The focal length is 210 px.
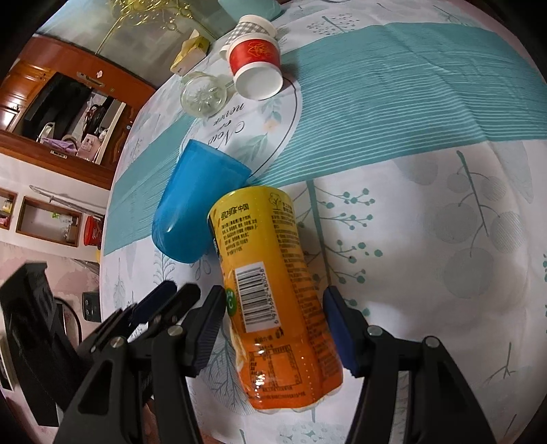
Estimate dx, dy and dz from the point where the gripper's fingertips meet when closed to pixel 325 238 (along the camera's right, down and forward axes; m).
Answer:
(0.035, -0.034, 0.017)

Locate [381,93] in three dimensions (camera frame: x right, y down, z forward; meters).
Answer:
(0.097, -0.129, 0.139)

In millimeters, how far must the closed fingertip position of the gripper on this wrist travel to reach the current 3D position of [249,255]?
38

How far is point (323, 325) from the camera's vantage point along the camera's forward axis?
3.80 inches

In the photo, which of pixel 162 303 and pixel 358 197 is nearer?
pixel 358 197

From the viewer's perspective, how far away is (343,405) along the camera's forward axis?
0.110 m

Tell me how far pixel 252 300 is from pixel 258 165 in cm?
13.7

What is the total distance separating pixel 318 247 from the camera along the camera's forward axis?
148 millimetres

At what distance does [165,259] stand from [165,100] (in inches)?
17.97

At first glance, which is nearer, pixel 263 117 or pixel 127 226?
pixel 263 117

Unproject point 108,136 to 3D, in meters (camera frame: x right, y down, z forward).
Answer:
(-1.174, -0.701, 1.006)

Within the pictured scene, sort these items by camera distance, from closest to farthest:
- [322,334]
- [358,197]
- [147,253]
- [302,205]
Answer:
[322,334] → [358,197] → [302,205] → [147,253]

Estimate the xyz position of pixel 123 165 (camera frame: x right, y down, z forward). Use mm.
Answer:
(-443, -206, 475)

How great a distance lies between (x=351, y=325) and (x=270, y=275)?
0.045m

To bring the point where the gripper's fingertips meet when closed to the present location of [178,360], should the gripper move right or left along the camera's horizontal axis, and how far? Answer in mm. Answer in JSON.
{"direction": "left", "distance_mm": 36}

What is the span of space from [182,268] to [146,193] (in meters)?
0.193

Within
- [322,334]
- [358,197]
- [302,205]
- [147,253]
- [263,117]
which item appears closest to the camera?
[322,334]

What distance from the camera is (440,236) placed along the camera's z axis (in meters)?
0.104

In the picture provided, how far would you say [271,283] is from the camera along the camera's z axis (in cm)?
9.9

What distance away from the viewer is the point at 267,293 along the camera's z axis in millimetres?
97

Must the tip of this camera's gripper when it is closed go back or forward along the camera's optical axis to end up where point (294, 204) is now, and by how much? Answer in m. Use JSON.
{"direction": "forward", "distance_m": 0.035}

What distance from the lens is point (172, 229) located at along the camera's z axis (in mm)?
162

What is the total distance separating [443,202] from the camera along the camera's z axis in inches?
4.15

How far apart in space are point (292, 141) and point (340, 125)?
0.154 ft

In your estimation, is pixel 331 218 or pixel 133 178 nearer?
pixel 331 218

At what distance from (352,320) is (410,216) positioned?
0.084 meters

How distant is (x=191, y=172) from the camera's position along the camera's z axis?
0.504 ft
